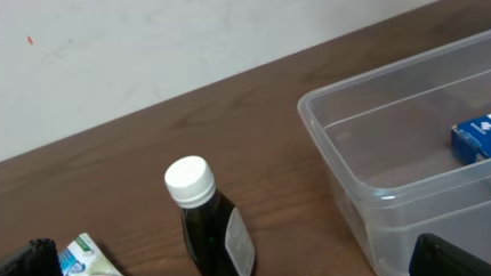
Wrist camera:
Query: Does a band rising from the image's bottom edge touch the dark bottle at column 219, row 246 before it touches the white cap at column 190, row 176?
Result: yes
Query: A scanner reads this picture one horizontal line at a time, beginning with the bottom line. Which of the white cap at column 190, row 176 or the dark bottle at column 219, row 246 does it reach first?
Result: the dark bottle
